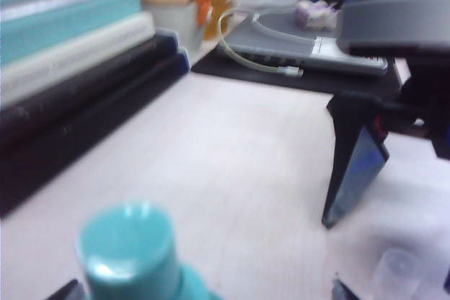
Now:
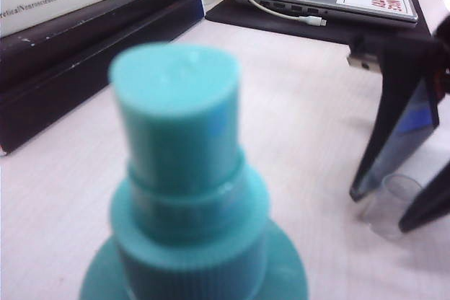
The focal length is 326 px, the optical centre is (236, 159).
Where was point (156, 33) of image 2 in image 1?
[145, 91]
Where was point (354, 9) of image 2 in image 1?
[328, 60]
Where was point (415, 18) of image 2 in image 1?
[385, 66]
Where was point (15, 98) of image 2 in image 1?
[13, 168]
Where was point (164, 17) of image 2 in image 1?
[152, 76]
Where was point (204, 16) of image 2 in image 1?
[190, 69]
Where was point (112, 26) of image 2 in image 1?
[103, 90]
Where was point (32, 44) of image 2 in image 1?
[29, 116]
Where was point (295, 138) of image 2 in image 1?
[274, 190]
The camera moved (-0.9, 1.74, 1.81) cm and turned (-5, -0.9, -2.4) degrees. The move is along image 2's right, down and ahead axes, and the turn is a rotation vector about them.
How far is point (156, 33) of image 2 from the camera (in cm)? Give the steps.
Match in image 1: (145, 91)
Lens distortion: small
With the camera's turn undone = (145, 91) rotated by (5, 0.9, 2.4) degrees = (152, 57)
Parallax in y = 57 - 33 = 24 px
Pixels from centre = 57 - 159 = -102 px
Depth = (focal length * move down - pixels from centre * move ahead) / parallax = (326 * 1.74 - (-102) * 1.81) / 24 = (567.24 - (-184.62)) / 24 = 751.86 / 24 = 31.3 cm
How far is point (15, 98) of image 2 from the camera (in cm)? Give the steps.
Match in image 1: (13, 168)
Lens distortion: small
With the camera's turn undone = (13, 168) rotated by (5, 0.9, 2.4) degrees = (20, 130)
Parallax in y = 130 - 98 = 32 px
Pixels from centre = 130 - 159 = -29 px
Depth = (focal length * move down - pixels from centre * move ahead) / parallax = (326 * 1.74 - (-29) * 1.81) / 32 = (567.24 - (-52.49)) / 32 = 619.73 / 32 = 19.4 cm
